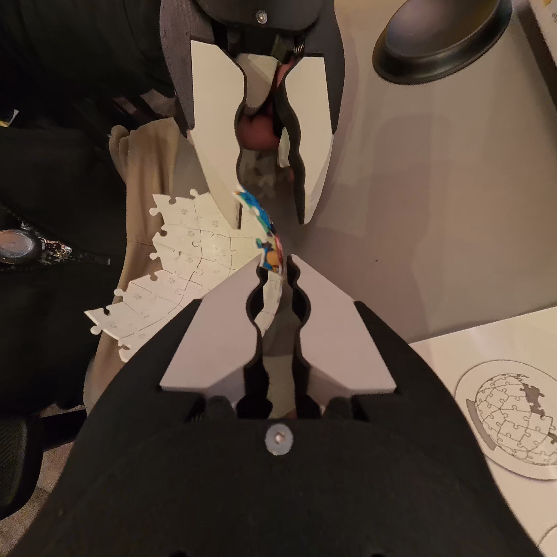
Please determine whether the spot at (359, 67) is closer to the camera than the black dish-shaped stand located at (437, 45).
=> no
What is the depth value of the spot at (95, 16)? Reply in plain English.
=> The spot at (95, 16) sits about 207 millimetres away.
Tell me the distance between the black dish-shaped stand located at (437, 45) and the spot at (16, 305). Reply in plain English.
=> Straight line: 393 millimetres.
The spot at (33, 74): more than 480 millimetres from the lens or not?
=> no
